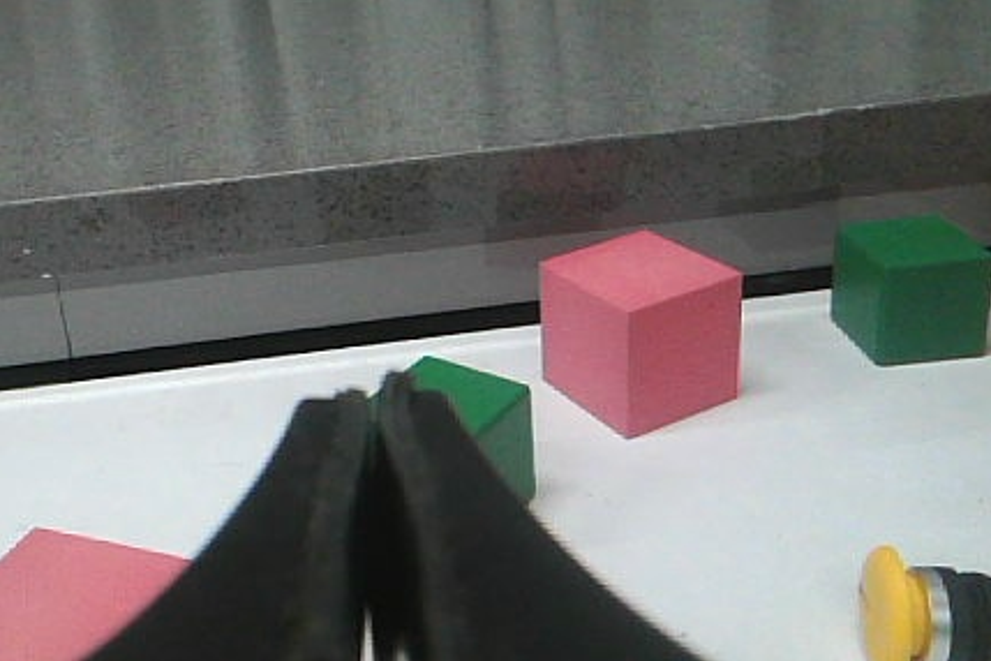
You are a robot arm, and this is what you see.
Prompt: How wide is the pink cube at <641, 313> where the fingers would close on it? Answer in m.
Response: 0.082

